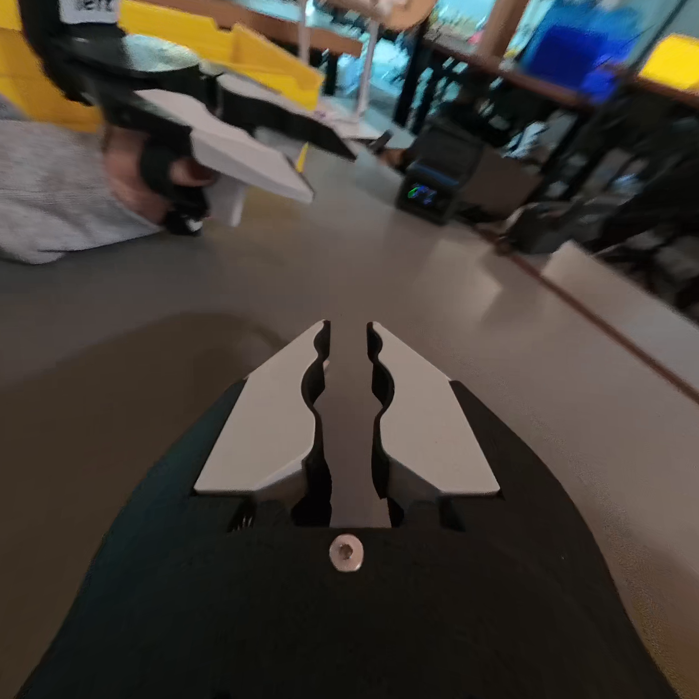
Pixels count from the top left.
### Estimate the camera's range to the spot at (27, 415). Roughly is fine.
15 cm

### Roughly how much farther back than the spot at (311, 494) is the spot at (335, 248)? Roughly is fine.
15 cm

### Depth to the spot at (577, 266), please. Roughly is fine.
41 cm

